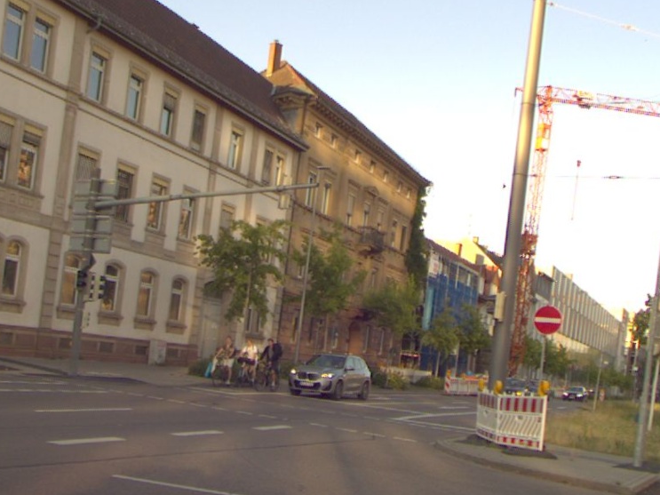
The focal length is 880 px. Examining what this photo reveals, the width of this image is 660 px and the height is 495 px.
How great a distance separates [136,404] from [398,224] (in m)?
47.3

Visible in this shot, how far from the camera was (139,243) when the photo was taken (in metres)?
36.1

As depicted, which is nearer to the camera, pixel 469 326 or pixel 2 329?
pixel 2 329

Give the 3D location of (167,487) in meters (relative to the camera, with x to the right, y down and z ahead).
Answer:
(-1.65, 2.33, 8.60)

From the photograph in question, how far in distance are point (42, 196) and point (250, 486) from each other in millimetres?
23474

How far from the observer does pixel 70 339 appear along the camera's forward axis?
3233 cm

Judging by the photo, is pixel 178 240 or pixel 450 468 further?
pixel 178 240

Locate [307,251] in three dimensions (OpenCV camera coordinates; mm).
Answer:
(-1163, 202, 43791)

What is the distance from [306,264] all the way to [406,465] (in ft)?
104

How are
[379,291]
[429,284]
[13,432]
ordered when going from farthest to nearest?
1. [429,284]
2. [379,291]
3. [13,432]

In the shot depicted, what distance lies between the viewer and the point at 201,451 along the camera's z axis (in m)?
11.9

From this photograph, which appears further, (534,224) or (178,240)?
(534,224)

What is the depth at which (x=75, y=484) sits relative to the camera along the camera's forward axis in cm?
809

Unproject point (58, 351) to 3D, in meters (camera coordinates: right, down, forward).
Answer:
(-10.08, 3.67, 31.71)

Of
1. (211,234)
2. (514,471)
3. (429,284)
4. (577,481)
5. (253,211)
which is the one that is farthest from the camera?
(429,284)

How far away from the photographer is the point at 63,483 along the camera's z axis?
8.04 meters

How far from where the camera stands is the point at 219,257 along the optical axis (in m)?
36.9

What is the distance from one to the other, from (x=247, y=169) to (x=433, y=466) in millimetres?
31871

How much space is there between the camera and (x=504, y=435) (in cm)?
1739

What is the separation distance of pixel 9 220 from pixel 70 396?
11.8m

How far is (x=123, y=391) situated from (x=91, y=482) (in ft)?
51.2

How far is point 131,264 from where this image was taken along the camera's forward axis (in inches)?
1402

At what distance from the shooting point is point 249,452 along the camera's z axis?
12451mm
